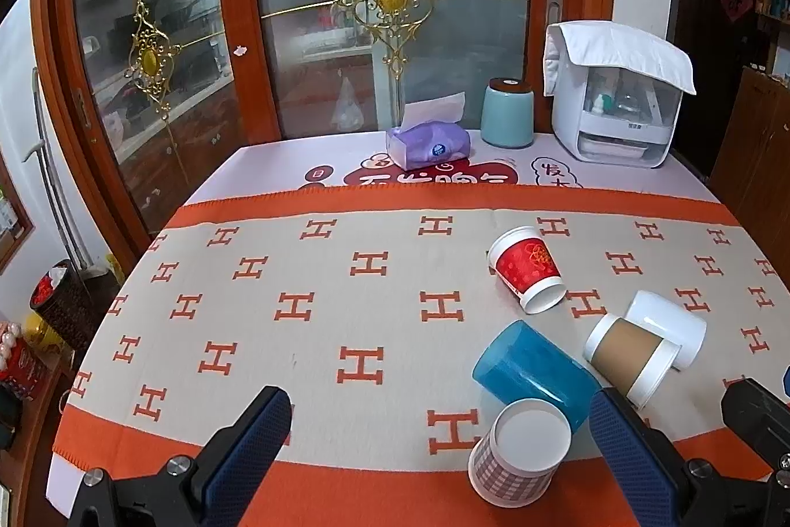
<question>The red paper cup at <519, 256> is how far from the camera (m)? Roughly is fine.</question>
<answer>approx. 0.37 metres</answer>
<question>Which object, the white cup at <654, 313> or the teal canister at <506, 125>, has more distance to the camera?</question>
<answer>the teal canister</answer>
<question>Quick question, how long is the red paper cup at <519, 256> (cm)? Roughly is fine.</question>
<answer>approx. 10 centimetres</answer>
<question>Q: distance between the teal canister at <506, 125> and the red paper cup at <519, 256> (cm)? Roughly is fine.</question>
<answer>approx. 41 centimetres</answer>
